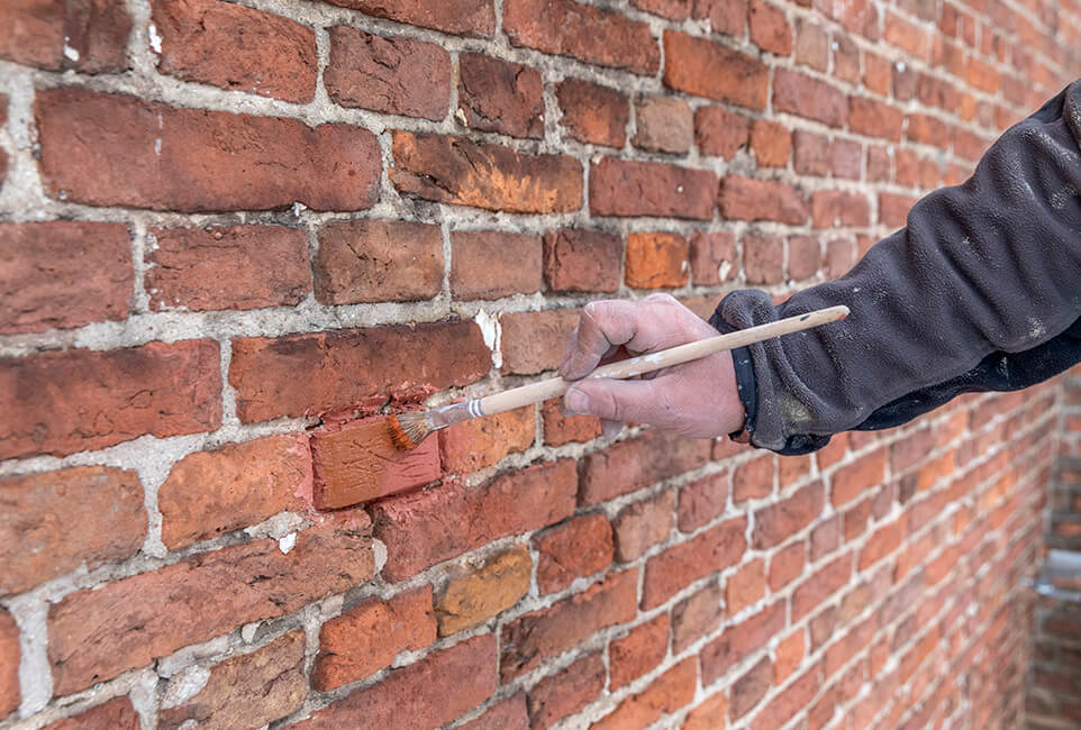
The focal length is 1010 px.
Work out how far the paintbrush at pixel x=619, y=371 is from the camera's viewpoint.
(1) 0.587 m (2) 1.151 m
1
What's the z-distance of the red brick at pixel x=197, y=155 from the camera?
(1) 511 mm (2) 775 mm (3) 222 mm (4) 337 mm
1
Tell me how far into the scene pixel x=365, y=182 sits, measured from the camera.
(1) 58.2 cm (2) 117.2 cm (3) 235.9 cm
1
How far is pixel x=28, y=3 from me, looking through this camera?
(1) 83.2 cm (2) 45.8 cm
2
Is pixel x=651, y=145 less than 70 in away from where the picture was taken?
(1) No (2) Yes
2
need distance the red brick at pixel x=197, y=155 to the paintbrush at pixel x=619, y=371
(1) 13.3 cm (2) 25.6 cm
2
